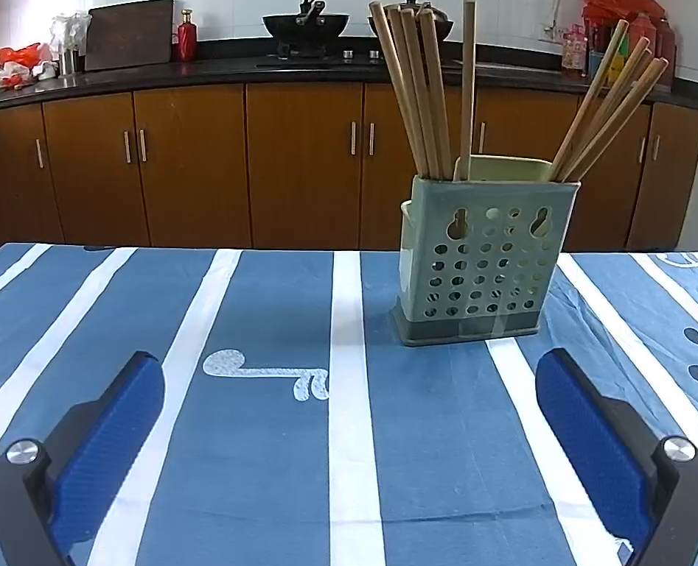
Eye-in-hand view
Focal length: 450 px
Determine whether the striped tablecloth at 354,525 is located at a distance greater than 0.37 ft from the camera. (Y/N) Y
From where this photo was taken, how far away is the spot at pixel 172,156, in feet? 4.5 ft
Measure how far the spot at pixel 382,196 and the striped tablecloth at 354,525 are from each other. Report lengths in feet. 4.5 ft
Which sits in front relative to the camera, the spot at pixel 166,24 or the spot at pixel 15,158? the spot at pixel 15,158
